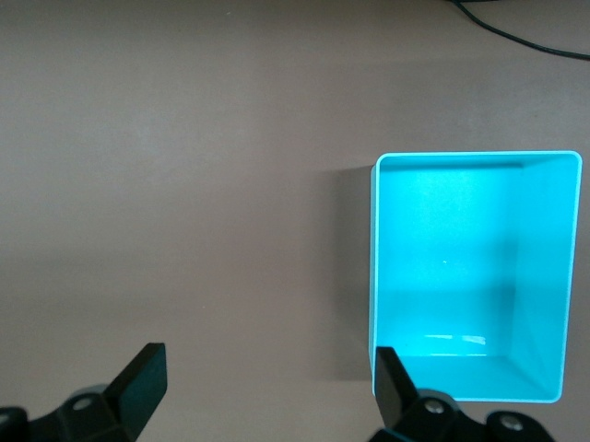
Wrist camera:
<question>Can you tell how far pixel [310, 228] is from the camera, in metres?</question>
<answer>approx. 0.540 m</answer>
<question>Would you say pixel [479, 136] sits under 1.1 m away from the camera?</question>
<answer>yes</answer>
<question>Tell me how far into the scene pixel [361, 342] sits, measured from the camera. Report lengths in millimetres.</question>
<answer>approx. 560 mm</answer>
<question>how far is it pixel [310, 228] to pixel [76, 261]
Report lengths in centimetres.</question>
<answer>approx. 37.4 cm</answer>
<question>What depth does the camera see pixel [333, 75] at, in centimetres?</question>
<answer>approx. 50.9 cm</answer>
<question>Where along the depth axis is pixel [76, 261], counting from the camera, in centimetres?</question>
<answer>approx. 56.3 cm</answer>
